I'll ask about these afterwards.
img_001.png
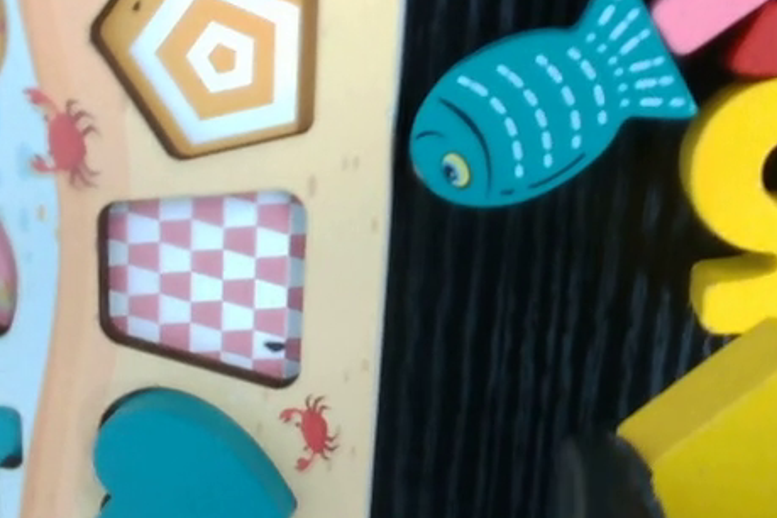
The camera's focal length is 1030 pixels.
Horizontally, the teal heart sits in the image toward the left.
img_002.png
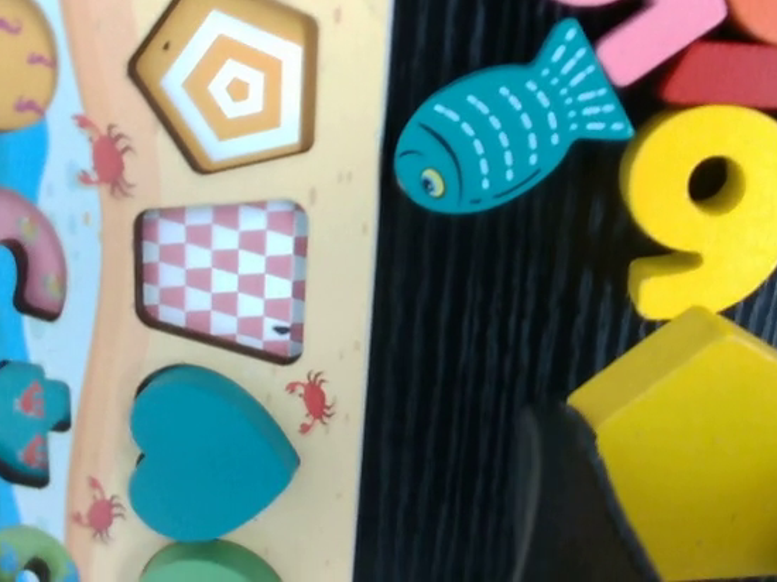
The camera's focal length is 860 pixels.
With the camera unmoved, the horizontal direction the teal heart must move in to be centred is right.
